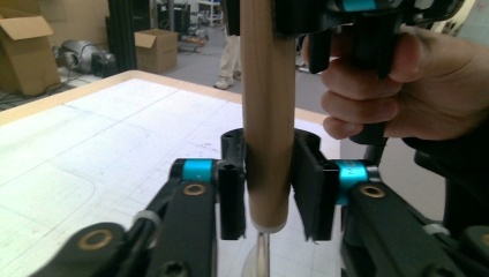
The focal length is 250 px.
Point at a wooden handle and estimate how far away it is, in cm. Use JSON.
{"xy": [266, 50], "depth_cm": 7.8}
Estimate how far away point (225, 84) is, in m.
2.52
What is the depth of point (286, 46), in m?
0.08
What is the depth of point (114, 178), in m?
0.31
